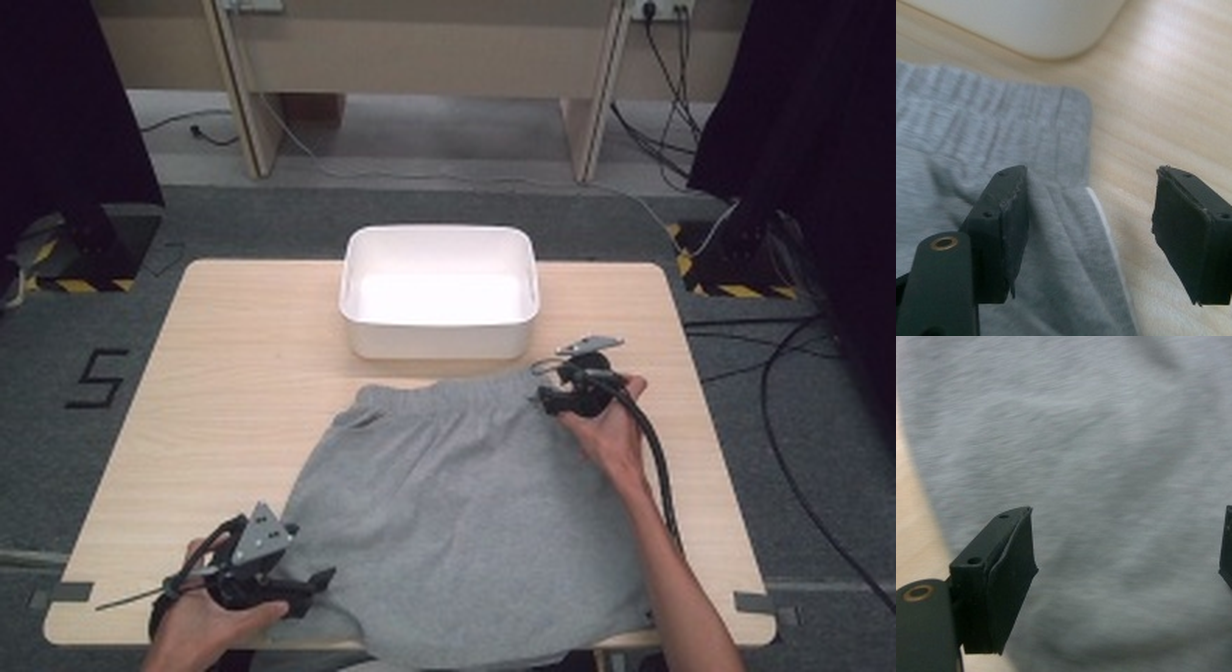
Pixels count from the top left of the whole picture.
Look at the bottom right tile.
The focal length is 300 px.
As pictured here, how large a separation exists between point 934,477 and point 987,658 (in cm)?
8.6

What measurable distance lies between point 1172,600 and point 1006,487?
0.087m

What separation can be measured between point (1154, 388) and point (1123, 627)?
0.411ft

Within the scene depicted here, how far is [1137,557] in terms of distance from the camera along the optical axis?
0.122 meters

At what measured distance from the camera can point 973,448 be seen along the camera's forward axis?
0.516ft

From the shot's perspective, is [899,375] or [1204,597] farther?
[899,375]

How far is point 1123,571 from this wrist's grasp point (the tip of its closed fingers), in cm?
2.1

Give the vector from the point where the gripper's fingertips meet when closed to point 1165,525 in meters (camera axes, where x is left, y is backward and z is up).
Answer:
(-0.019, -0.015, -0.002)

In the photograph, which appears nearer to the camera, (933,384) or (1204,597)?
(1204,597)

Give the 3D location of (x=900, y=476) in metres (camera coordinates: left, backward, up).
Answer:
(0.076, -0.154, 0.013)

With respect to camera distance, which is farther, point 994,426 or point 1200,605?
point 994,426

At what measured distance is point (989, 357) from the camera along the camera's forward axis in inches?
7.41

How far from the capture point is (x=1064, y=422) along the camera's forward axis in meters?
0.159

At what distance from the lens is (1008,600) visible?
0.261 ft

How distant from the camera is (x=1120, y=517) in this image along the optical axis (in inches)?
5.14

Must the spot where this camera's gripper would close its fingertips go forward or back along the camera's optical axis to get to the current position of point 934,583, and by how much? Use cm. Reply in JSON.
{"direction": "back", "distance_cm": 4.1}

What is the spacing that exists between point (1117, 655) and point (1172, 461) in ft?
0.290

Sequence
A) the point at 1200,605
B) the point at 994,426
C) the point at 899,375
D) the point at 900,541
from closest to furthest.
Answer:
the point at 1200,605 → the point at 900,541 → the point at 994,426 → the point at 899,375

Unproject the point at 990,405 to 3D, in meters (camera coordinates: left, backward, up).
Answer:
(0.039, -0.170, 0.053)

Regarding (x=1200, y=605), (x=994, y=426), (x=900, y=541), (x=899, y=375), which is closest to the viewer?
(x=1200, y=605)

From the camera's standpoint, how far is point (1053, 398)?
16.7 centimetres

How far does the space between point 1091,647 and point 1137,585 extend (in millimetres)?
28

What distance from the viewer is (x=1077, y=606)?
4.57 inches

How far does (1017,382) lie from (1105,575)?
0.393 ft

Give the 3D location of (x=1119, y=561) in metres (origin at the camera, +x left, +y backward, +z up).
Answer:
(-0.023, -0.122, -0.024)

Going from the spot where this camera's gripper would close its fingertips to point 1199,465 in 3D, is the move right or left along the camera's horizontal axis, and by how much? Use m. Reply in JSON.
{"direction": "right", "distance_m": 0.039}

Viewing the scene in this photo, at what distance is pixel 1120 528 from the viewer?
0.128m
